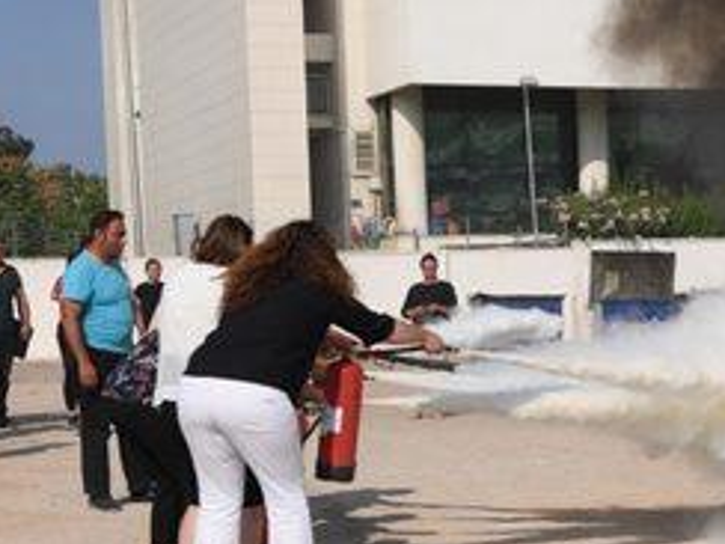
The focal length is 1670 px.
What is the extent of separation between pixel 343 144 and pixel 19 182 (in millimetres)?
9153

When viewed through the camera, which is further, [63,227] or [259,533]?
[63,227]

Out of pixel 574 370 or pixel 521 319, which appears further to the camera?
pixel 521 319

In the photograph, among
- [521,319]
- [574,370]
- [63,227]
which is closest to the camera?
[574,370]

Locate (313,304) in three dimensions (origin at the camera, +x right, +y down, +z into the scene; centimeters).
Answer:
(-20, 14, 716)

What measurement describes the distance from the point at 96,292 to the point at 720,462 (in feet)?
13.8

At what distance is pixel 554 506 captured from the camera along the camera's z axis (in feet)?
34.6

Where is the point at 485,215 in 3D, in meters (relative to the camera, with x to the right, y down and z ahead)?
(2.96, -1.36, 40.34)

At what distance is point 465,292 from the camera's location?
31.8m

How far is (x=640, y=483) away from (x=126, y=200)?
157 feet

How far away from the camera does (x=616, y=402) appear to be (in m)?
8.55

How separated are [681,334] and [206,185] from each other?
38.9 metres

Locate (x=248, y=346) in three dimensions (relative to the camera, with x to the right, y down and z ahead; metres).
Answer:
(-0.47, 0.31, 7.05)

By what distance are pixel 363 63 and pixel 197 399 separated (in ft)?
117

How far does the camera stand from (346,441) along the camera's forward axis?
26.4ft

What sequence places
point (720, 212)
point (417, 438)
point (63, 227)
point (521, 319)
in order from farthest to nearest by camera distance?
point (63, 227)
point (720, 212)
point (417, 438)
point (521, 319)

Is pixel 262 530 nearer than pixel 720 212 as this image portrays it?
Yes

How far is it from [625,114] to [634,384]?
31979 mm

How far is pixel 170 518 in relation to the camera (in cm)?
828

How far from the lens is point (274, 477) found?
23.1ft

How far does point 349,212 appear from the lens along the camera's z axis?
140 ft

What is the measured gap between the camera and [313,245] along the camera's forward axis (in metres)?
7.35

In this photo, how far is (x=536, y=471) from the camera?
12.5 metres
